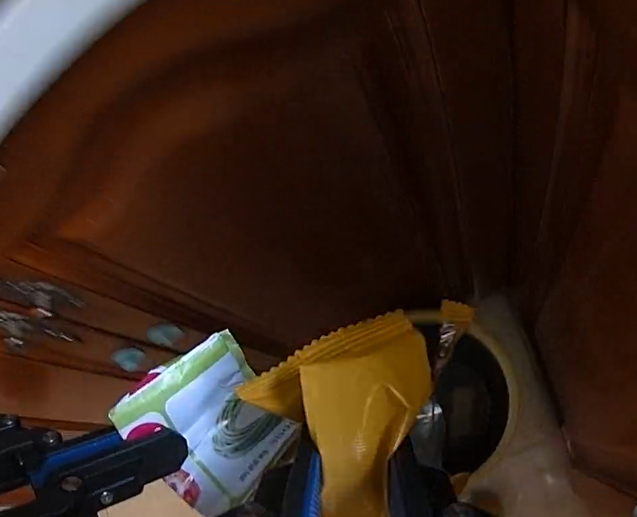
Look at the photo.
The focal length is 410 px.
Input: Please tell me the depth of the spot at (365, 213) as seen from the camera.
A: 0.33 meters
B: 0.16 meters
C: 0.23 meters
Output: A
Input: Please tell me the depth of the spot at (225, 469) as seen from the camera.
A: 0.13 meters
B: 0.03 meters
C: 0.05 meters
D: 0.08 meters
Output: A
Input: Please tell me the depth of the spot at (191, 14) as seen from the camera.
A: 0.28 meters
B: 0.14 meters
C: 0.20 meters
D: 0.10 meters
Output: B
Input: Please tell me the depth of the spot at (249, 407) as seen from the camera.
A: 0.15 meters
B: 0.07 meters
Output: A
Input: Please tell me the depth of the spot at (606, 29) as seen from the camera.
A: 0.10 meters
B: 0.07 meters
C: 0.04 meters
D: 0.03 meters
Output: A
